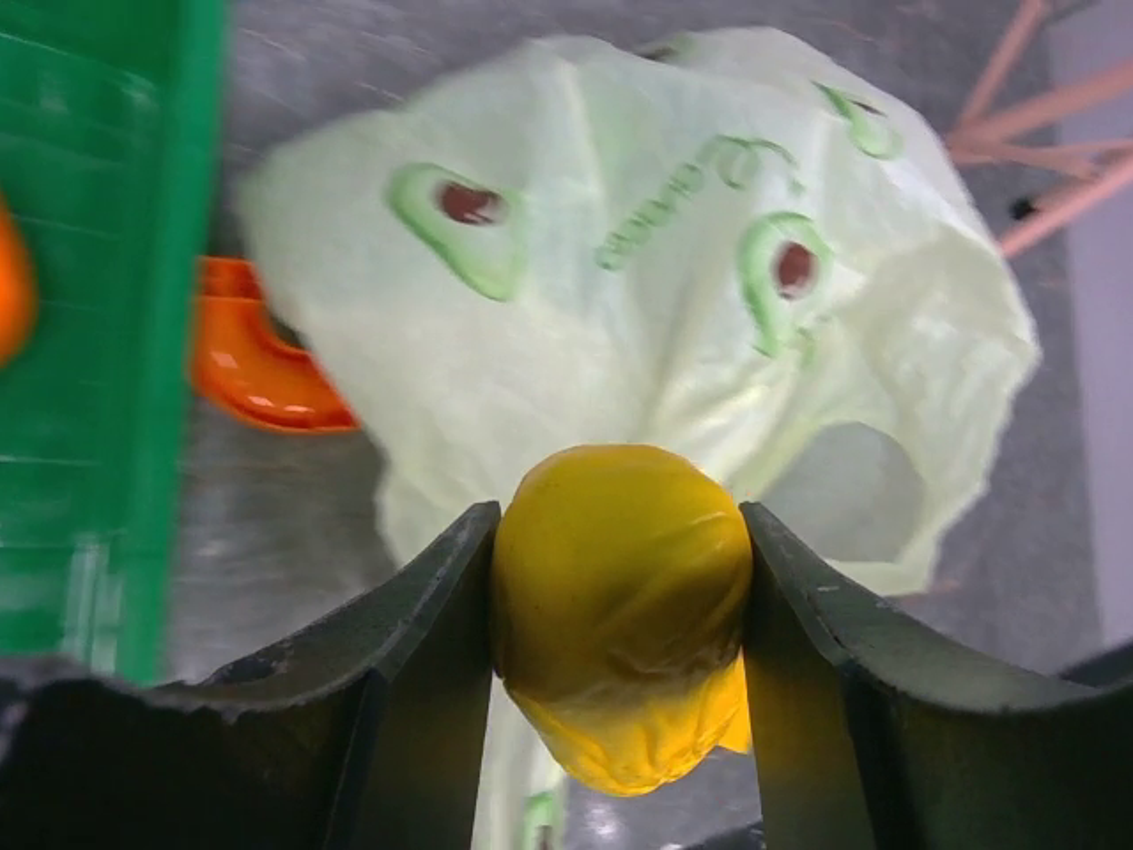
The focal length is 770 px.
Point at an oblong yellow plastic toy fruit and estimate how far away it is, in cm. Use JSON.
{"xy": [622, 539], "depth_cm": 11.4}
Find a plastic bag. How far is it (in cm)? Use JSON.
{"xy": [648, 247], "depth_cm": 28.6}
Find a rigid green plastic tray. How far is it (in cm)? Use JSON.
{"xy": [64, 87], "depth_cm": 26.2}
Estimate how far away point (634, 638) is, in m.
0.113
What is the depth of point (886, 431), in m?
0.406
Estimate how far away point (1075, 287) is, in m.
0.747
